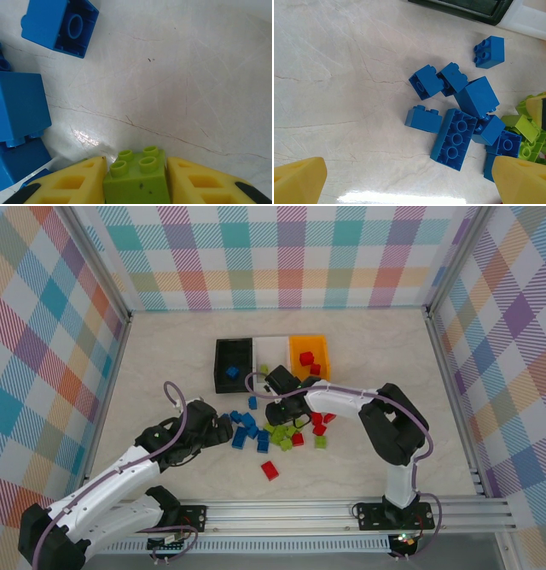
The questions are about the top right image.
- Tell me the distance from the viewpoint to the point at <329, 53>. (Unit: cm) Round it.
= 19
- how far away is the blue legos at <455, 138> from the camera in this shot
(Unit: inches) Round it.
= 8
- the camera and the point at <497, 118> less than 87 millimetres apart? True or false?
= False.
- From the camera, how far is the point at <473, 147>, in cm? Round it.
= 22
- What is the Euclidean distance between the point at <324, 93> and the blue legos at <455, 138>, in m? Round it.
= 0.16
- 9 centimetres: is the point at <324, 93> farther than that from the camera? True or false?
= True.
